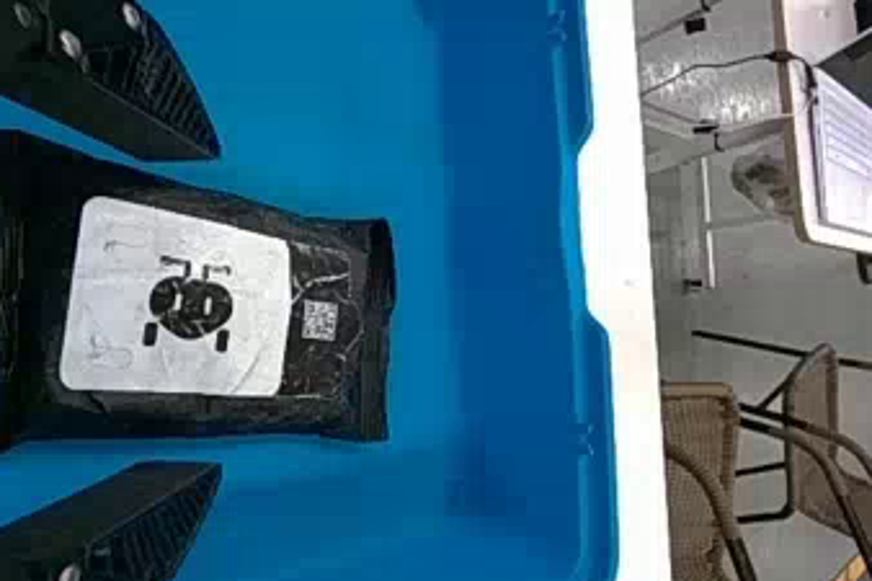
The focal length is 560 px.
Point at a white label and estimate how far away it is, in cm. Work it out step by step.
Position in the image: (179, 311)
Endpoints: (73, 291), (287, 319)
Span in the image = sqrt((287 - 73)^2 + (319 - 291)^2) = 216 px
True span ≈ 6.4 cm
Depth = focal length * true span / span in the image = 560 * 6.4 / 216 = 16.6 cm
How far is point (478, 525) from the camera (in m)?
0.27
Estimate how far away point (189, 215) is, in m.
0.17
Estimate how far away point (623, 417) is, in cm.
38.5
